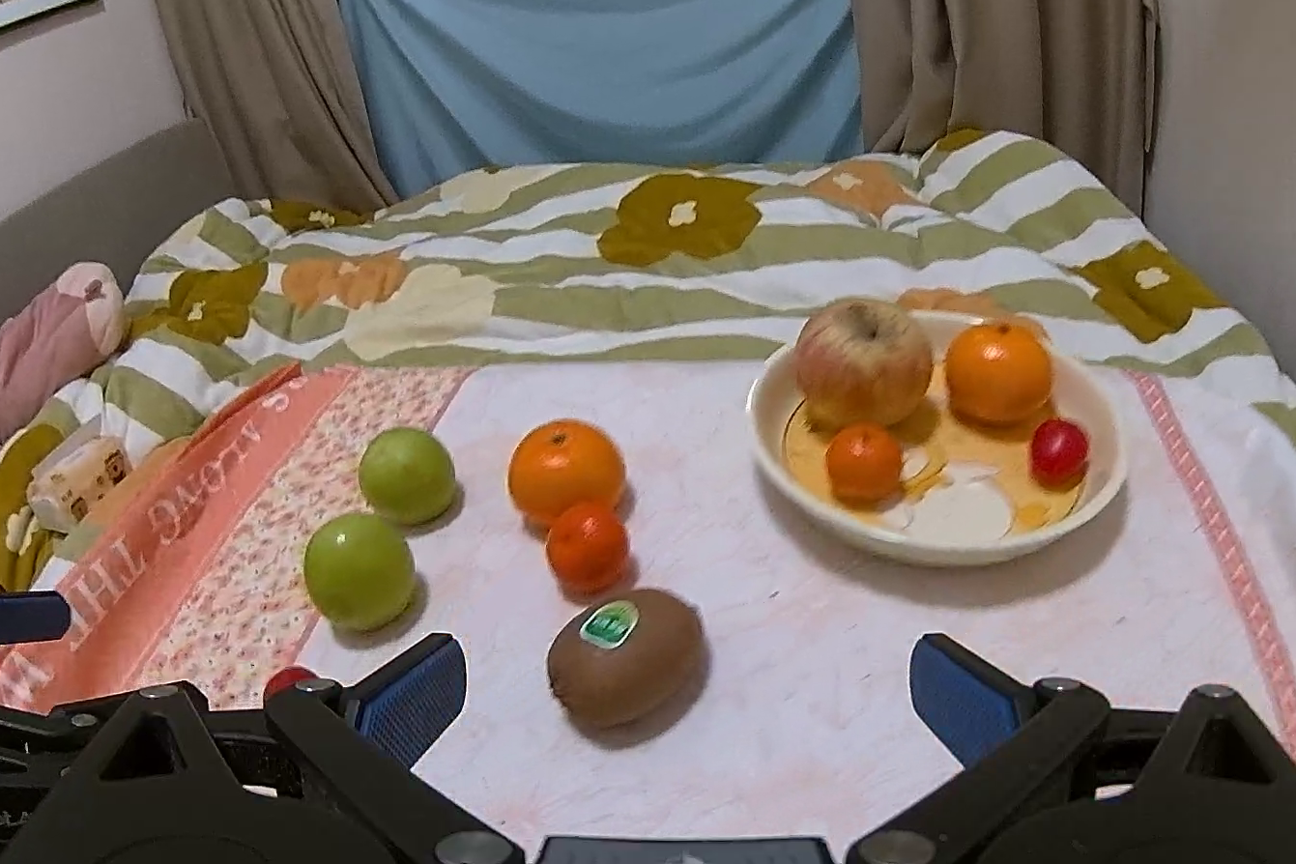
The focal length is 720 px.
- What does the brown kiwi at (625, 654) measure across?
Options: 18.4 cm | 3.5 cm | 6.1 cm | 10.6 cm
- 6.1 cm
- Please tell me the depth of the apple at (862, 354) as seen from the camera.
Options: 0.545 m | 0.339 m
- 0.339 m
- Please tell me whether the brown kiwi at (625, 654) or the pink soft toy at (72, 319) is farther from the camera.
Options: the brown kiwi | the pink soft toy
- the pink soft toy
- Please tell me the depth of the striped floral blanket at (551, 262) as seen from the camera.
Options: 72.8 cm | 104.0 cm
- 104.0 cm
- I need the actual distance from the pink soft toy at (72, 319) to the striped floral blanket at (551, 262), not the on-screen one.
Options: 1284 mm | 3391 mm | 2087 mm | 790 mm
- 790 mm
